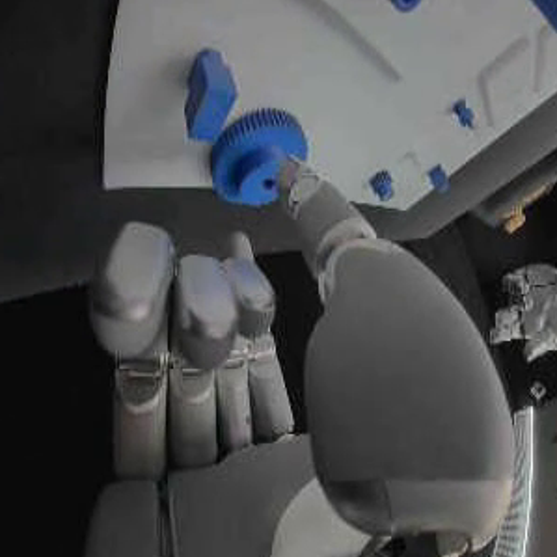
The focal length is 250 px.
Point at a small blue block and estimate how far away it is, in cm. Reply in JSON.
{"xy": [211, 92], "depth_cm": 7.3}
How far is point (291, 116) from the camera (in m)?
0.129
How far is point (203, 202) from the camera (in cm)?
17.9
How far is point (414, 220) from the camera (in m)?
0.478
